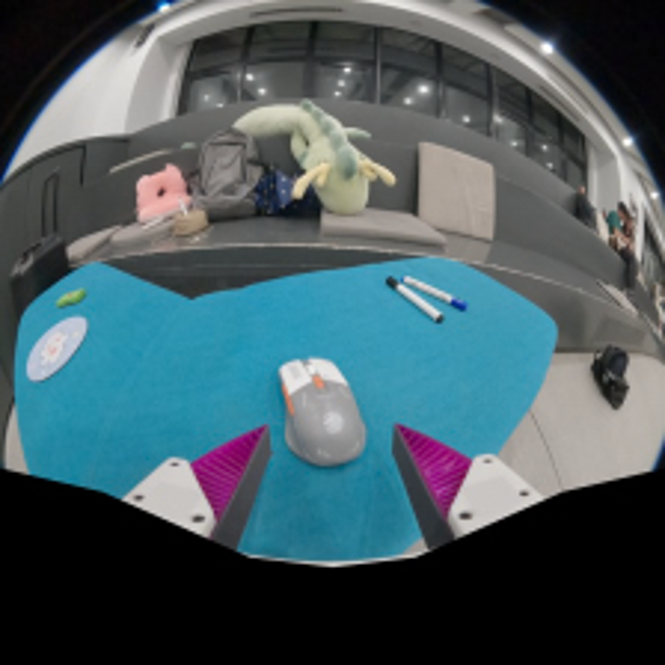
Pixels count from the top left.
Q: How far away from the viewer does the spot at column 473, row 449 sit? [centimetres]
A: roughly 21.6 centimetres
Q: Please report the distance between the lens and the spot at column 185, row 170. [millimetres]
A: roughly 961 millimetres
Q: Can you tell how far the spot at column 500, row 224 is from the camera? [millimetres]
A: roughly 1191 millimetres
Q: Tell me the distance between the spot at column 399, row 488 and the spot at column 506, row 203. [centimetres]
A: roughly 160.8 centimetres
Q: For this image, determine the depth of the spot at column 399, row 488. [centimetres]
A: roughly 18.4 centimetres
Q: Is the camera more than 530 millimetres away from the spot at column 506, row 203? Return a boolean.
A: true
